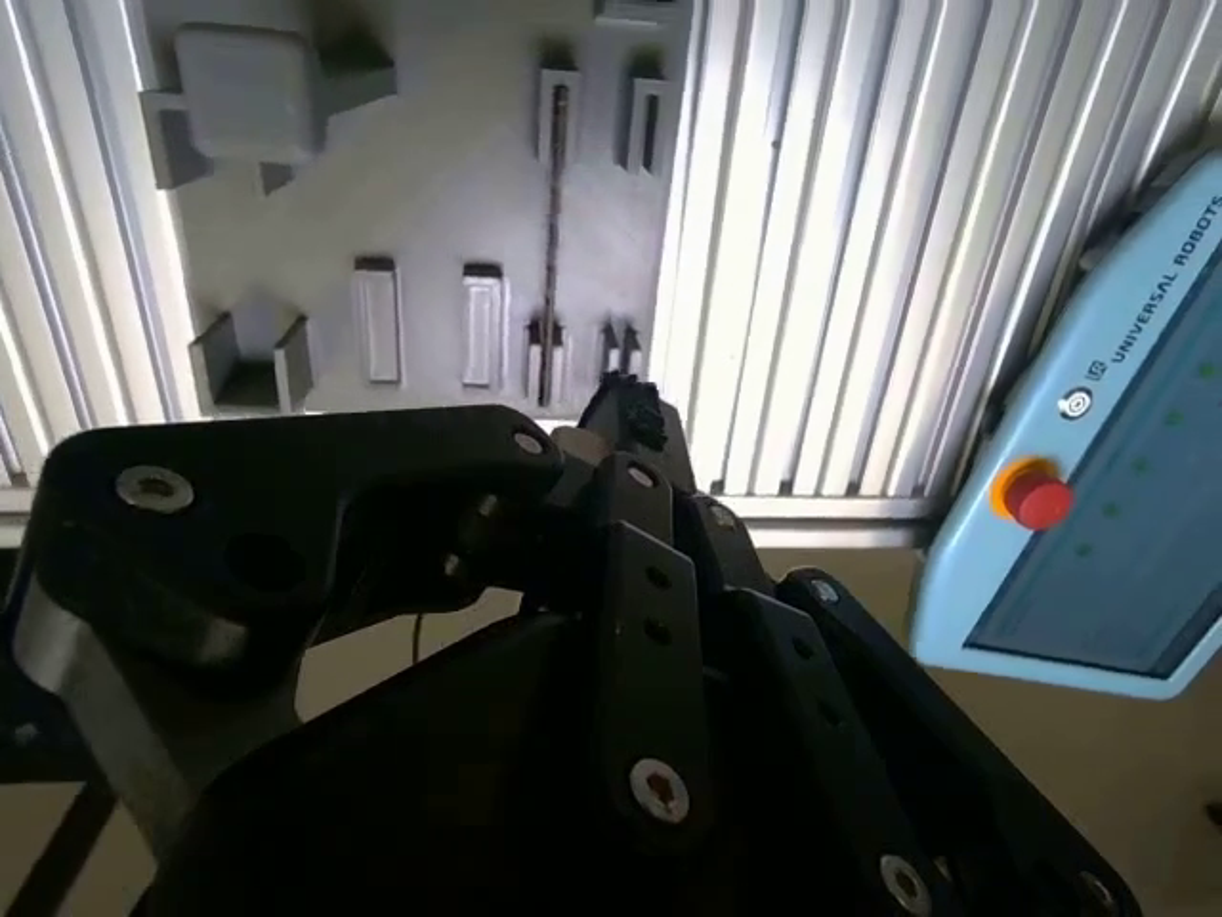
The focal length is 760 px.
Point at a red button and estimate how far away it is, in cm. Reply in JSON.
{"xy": [1037, 497], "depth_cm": 36.8}
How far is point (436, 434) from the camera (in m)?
0.101
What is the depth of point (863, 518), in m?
0.441
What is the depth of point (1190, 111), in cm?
34.1
